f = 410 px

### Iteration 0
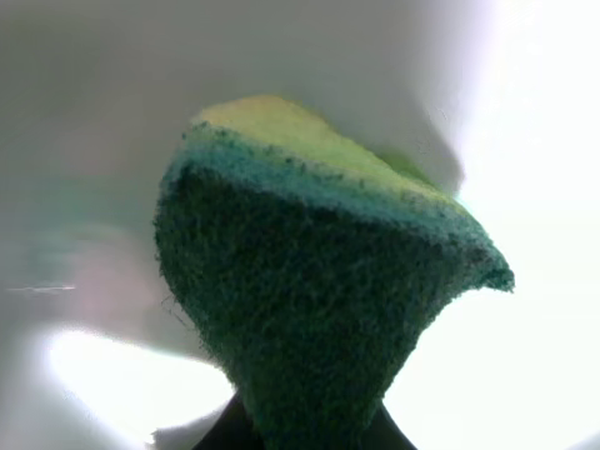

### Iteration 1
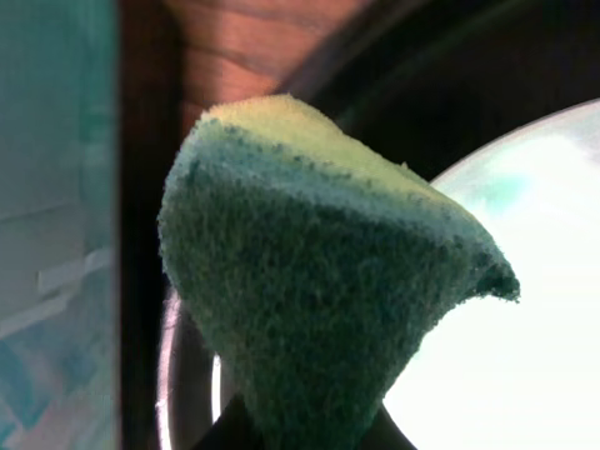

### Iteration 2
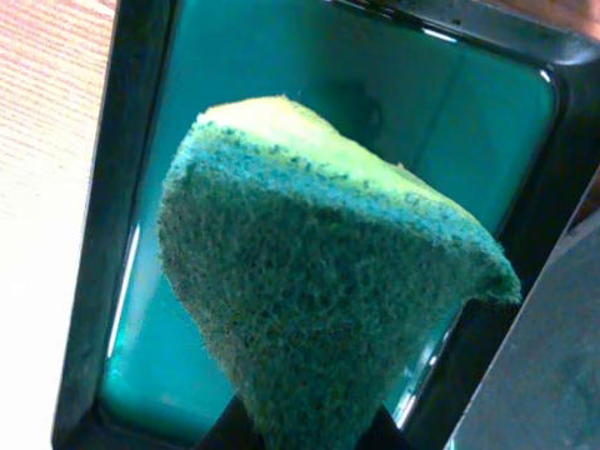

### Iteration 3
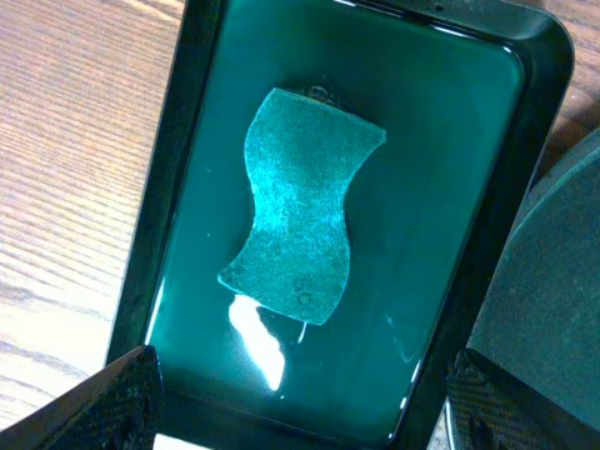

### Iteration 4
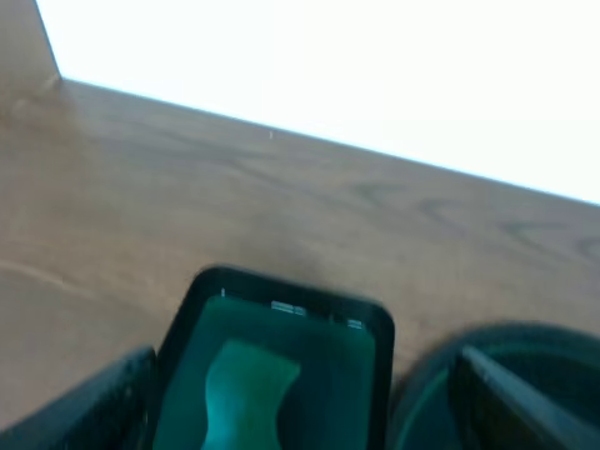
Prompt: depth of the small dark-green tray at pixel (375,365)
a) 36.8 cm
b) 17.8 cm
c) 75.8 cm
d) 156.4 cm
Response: a

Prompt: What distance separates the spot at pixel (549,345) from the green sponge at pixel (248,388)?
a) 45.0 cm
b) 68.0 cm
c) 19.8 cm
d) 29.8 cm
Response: d

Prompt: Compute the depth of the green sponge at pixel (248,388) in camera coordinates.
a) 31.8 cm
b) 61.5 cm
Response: a

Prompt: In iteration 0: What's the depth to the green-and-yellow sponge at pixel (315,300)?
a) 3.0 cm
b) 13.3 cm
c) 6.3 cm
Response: c

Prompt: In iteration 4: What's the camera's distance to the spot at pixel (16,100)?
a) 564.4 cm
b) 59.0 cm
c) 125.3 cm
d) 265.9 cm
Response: b

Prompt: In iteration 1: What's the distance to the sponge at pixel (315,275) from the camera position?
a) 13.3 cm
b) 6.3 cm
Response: b

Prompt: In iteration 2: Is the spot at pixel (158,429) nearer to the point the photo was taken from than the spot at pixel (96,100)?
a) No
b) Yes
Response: a

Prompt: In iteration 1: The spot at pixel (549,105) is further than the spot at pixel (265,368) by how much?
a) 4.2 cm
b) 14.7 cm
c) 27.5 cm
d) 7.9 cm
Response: a

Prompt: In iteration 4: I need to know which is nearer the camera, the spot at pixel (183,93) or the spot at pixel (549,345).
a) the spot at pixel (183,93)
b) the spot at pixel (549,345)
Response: b

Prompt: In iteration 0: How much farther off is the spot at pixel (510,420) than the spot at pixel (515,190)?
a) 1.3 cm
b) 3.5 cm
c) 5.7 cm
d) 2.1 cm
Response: b

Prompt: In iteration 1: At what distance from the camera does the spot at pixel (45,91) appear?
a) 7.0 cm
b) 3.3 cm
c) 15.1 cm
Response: c

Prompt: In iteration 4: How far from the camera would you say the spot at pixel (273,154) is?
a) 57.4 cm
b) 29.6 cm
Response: a

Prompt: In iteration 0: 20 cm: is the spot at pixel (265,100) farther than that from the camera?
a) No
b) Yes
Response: a

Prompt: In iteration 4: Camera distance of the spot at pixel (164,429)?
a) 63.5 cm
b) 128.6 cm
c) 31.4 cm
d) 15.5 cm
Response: c

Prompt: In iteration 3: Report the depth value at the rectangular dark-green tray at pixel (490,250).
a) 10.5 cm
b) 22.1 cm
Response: b

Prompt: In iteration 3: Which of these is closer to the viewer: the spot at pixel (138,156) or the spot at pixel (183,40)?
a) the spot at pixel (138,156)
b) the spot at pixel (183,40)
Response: b

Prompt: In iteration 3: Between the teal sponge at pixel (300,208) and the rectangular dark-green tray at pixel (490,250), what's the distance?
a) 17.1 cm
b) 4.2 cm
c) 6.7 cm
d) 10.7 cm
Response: d

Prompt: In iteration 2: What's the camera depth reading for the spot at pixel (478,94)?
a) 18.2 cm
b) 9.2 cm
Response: a

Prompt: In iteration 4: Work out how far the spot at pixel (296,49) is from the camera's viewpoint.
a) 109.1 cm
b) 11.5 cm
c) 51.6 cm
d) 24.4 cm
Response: c

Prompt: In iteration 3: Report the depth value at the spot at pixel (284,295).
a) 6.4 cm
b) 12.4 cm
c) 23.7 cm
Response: c

